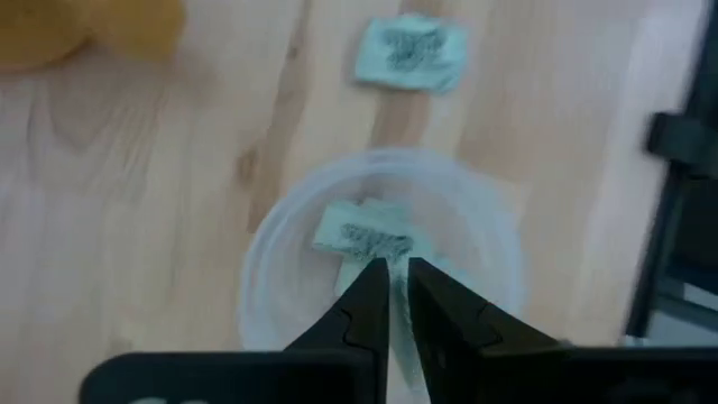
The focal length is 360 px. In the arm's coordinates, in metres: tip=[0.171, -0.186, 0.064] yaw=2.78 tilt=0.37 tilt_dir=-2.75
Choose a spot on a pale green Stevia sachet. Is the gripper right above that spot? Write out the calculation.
Pale green Stevia sachet: pixel (361, 235)
Spot straight below the gripper: (345, 232)
Error right in the picture ≈ 0.008 m
Error up in the picture ≈ -0.002 m
Picture right, in the arm's axes = (cos(yaw), sin(yaw)) = (cos(2.78), sin(2.78)) = (-0.935, 0.354)
Picture up, in the arm's axes = (-sin(yaw), cos(yaw)) = (-0.354, -0.935)
Move = error right * picture right + error up * picture up = 0.008 * (-0.935, 0.354) + (-0.002) * (-0.354, -0.935) = (-0.007, 0.005) m
New position = tip + move = (0.171, -0.186) + (-0.007, 0.005) = (0.164, -0.181) m
Length of the move = sqrt((-0.007)^2 + 0.005^2) = 0.009 m
Lined up (within 0.02 m)? 0.009 < 0.02, so yes
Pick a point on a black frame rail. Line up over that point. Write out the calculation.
Black frame rail: pixel (661, 238)
Spot straight below the gripper: (345, 232)
Error right in the picture ≈ 0.215 m
Error up in the picture ≈ -0.016 m
Picture right, in the arm's axes = (cos(yaw), sin(yaw)) = (cos(2.78), sin(2.78)) = (-0.935, 0.354)
Picture up, in the arm's axes = (-sin(yaw), cos(yaw)) = (-0.354, -0.935)
Move = error right * picture right + error up * picture up = 0.215 * (-0.935, 0.354) + (-0.016) * (-0.354, -0.935) = (-0.195, 0.091) m
New position = tip + move = (0.171, -0.186) + (-0.195, 0.091) = (-0.024, -0.095) m
Length of the move = sqrt((-0.195)^2 + 0.091^2) = 0.215 m
Lined up already (within 0.02 m)? 0.215 >= 0.02, so no
